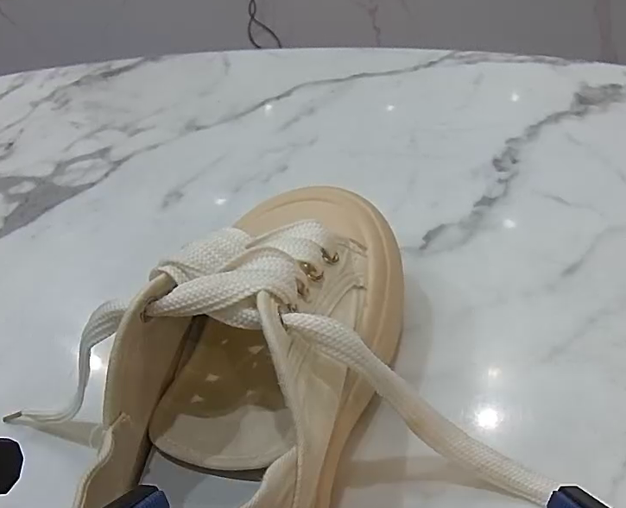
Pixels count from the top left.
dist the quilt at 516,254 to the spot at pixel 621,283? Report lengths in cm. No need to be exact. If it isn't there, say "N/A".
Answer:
N/A
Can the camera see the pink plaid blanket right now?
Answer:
no
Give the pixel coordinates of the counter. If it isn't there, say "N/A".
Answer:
624,241
